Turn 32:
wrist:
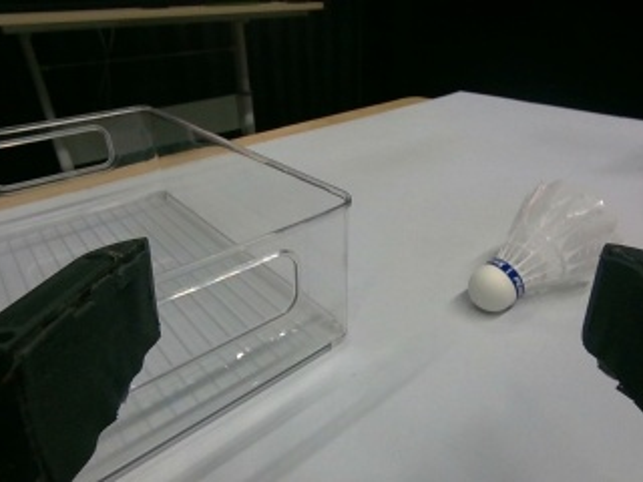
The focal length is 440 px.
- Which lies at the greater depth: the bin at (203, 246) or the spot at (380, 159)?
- The spot at (380, 159)
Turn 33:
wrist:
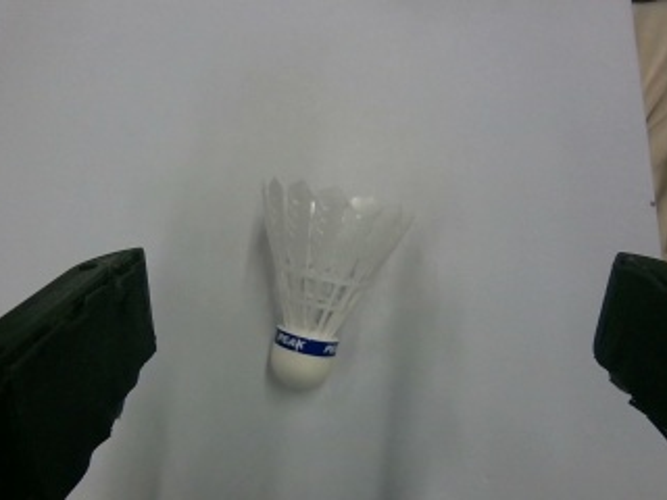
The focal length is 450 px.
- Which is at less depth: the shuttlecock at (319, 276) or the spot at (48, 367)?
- The spot at (48, 367)
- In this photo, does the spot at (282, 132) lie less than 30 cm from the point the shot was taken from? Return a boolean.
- True
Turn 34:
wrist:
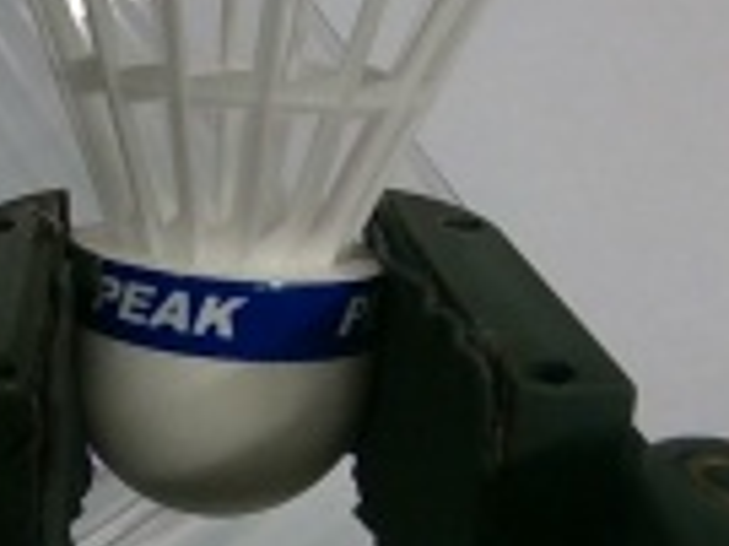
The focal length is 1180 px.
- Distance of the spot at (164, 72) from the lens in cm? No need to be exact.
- 8 cm
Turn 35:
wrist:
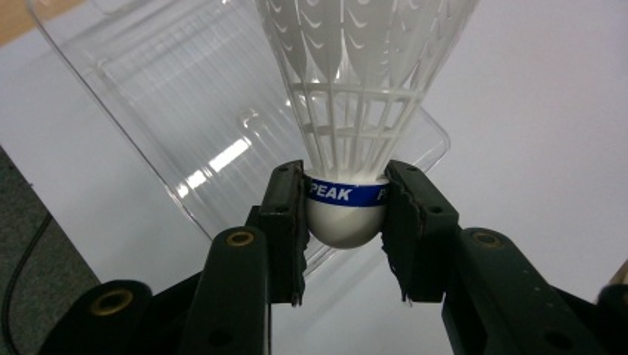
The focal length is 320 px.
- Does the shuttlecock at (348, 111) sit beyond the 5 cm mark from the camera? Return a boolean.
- True
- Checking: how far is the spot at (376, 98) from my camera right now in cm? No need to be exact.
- 8 cm
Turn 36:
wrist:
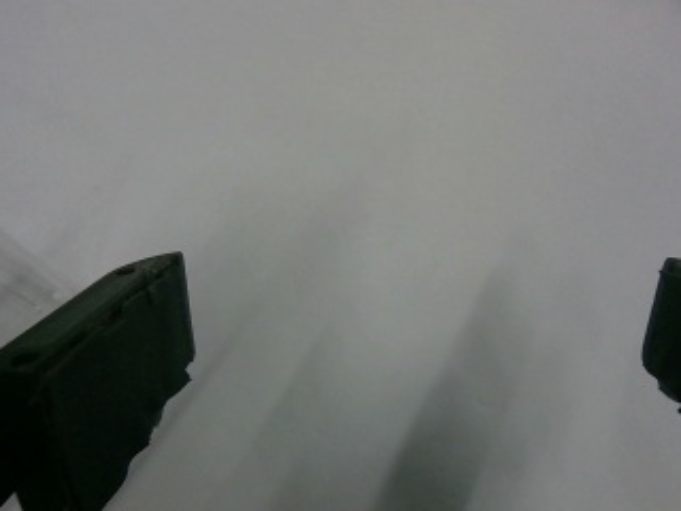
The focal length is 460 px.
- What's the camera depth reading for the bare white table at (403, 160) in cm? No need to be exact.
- 17 cm
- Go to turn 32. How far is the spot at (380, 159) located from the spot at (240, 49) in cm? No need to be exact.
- 150 cm
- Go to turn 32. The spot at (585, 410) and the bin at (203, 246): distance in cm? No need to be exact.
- 25 cm
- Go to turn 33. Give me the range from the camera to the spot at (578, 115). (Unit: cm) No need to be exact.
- 22 cm
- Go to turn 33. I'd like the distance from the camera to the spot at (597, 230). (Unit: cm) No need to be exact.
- 20 cm
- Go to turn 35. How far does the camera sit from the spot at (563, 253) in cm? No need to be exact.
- 28 cm
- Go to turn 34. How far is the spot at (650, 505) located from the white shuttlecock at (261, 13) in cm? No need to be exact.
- 4 cm
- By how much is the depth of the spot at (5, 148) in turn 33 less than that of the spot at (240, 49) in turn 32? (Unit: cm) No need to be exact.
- 149 cm
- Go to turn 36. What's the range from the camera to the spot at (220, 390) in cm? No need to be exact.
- 13 cm
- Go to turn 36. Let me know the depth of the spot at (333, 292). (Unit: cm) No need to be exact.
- 15 cm
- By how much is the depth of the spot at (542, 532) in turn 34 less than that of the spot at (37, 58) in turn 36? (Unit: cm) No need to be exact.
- 10 cm
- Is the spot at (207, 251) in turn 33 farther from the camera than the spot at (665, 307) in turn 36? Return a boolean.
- True
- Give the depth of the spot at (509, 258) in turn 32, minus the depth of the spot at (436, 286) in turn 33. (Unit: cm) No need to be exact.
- 3 cm
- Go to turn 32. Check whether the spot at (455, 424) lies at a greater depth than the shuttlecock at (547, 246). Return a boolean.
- False
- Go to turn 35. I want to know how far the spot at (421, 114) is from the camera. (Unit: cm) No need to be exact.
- 30 cm
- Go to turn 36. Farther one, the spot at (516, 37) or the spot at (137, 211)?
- The spot at (516, 37)
